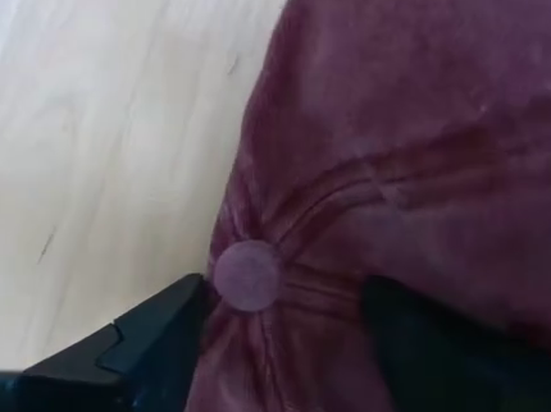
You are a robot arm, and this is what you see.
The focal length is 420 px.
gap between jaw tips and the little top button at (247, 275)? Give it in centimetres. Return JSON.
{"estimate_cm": 1.7}
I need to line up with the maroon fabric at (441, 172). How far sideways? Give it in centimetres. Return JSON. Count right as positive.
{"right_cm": 3.1}
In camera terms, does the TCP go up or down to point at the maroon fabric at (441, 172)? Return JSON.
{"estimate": "up"}
